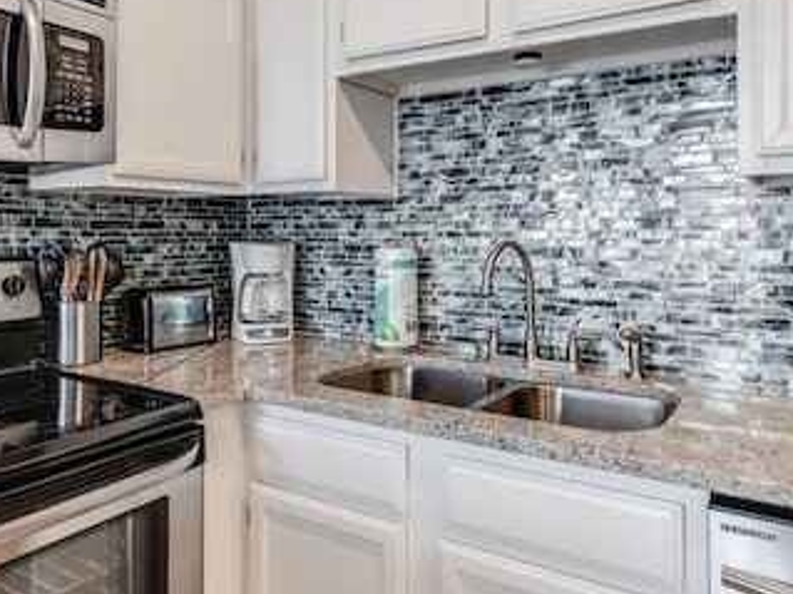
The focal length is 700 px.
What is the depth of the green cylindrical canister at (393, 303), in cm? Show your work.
Opposite edges: (396, 244), (396, 350)
Actual size ~ 30.3 cm
Apparent size = 350 - 244 = 106 px
Depth = focal length * actual size / apparent size = 700 * 30.3 / 106 = 200.1 cm
